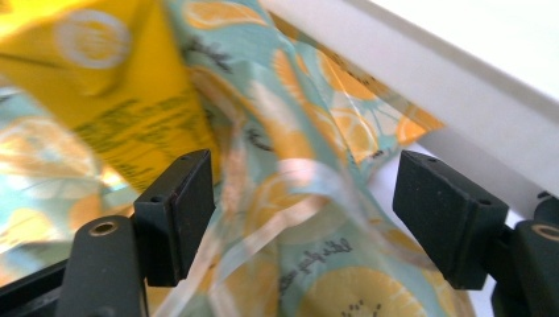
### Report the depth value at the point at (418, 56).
It's about 11.2 centimeters away.

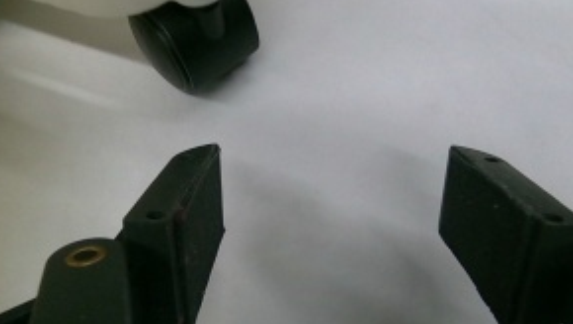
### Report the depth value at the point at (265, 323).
It's about 11.4 centimeters away.

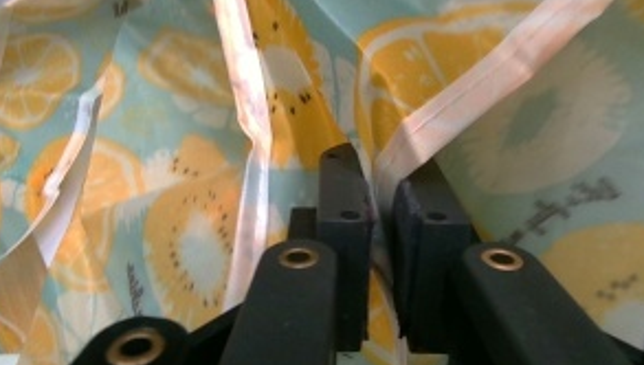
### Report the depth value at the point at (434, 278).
It's about 7.7 centimeters away.

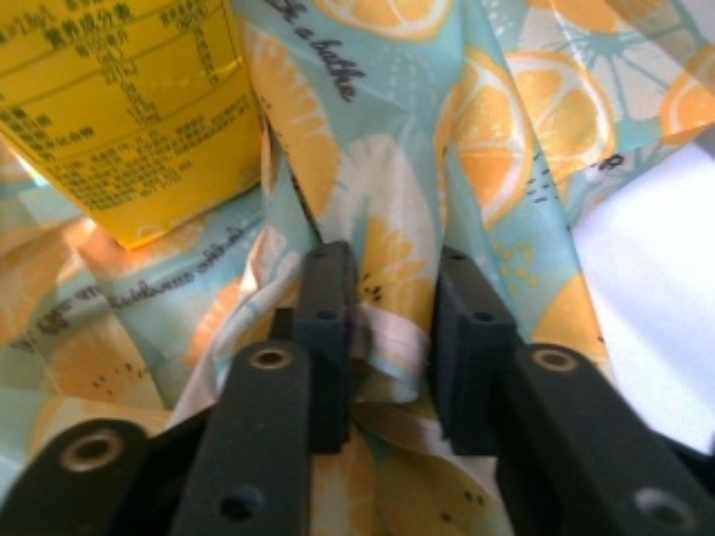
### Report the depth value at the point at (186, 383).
It's about 10.0 centimeters away.

